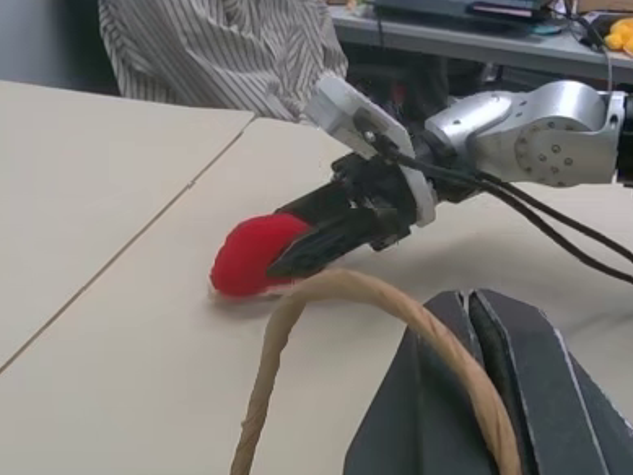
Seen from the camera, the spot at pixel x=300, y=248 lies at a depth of 0.42 m.
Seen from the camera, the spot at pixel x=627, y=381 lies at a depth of 0.36 m.
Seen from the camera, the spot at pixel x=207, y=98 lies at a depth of 1.04 m.
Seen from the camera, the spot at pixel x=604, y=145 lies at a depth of 0.38 m.
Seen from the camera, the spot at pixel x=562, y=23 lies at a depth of 1.32 m.
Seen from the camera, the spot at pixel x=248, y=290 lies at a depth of 0.43 m.
